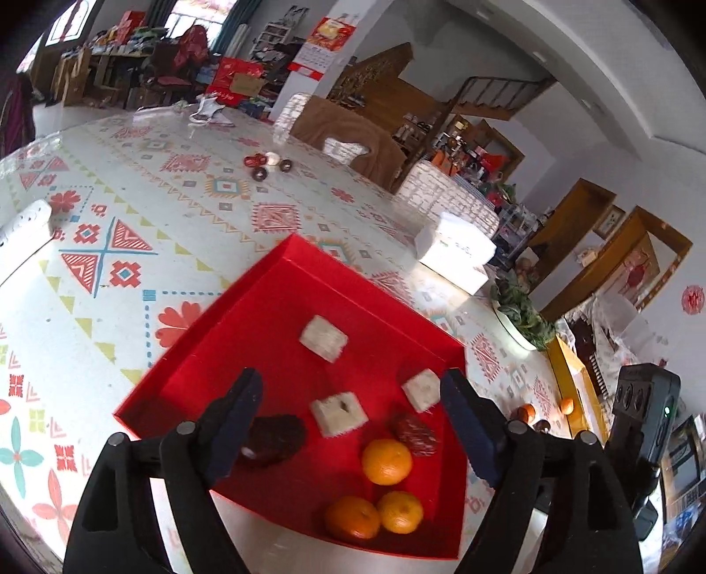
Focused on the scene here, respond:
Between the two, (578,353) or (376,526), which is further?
(578,353)

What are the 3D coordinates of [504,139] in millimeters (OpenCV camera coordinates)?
(2692, -2800, 3647)

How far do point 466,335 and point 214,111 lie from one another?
0.757 metres

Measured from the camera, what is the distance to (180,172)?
30.3 centimetres

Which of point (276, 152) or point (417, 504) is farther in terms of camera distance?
point (276, 152)

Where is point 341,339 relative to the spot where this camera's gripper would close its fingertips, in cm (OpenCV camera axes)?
(-0.9, -0.1, 8.9)

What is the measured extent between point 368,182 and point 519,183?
4802 millimetres

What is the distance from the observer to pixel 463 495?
0.158m

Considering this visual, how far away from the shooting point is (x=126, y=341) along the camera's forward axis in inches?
5.66

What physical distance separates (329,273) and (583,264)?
3.206 m

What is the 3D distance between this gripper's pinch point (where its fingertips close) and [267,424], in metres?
0.065

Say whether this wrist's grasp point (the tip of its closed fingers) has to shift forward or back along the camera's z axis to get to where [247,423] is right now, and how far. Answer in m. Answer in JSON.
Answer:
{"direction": "back", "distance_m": 0.040}

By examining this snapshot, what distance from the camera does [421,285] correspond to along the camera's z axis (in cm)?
42.5

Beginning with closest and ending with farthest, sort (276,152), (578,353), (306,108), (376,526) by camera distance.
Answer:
(376,526), (276,152), (306,108), (578,353)

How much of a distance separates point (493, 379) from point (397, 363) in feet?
0.626

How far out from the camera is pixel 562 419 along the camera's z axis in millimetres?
397

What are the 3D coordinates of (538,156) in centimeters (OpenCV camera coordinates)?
(335.9, -254.0, 353.8)

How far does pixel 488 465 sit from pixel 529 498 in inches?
0.91

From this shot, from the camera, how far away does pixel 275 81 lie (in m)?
1.955

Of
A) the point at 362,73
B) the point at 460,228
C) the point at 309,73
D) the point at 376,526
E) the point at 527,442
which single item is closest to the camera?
the point at 527,442

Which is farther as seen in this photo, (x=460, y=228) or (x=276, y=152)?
(x=276, y=152)

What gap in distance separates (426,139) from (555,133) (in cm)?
296.3

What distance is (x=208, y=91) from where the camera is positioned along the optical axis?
1.757m

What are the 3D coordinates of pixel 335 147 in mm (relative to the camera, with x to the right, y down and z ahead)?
(-58, -515, 830)

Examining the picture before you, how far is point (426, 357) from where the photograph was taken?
300 mm

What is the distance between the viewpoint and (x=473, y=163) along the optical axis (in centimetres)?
269.3

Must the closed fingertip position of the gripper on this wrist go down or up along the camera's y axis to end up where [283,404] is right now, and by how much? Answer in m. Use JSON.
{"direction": "down", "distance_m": 0.042}
